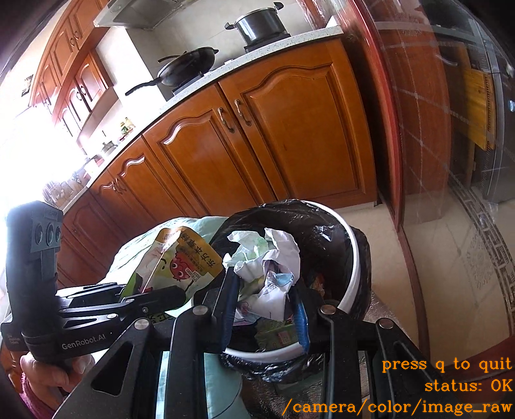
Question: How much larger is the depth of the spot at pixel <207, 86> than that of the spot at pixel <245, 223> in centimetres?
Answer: 29.1

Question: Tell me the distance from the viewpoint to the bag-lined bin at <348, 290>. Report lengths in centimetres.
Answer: 14.3

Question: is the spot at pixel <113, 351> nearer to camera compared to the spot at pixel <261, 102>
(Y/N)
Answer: Y

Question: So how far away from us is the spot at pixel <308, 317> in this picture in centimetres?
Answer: 7.6

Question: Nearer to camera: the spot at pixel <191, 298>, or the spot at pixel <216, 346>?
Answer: spot at pixel <216, 346>

